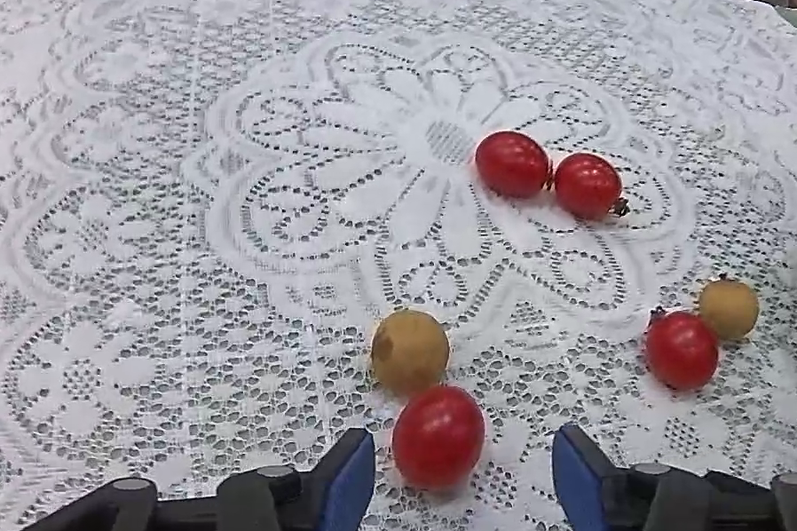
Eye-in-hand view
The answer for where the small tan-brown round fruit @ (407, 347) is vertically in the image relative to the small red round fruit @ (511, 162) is down.
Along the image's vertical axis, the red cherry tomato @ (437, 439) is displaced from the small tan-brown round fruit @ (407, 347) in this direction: down.
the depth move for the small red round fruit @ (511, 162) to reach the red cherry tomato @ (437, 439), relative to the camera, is closer
